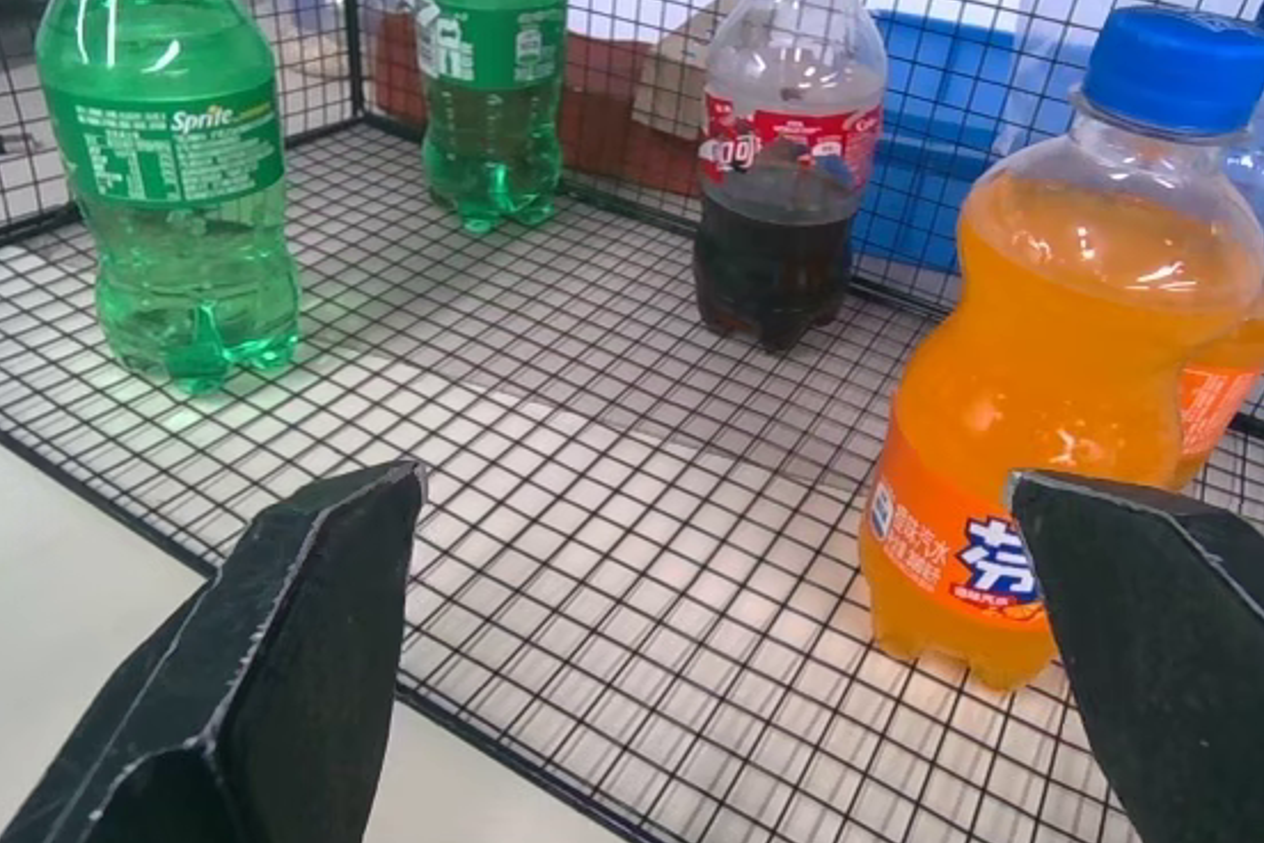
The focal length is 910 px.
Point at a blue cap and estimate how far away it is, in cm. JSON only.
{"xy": [1180, 69], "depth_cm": 16.7}
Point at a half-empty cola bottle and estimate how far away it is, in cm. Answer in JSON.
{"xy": [795, 120], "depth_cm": 31.3}
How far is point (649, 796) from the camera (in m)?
0.21
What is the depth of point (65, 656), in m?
0.23
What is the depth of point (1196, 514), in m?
0.08
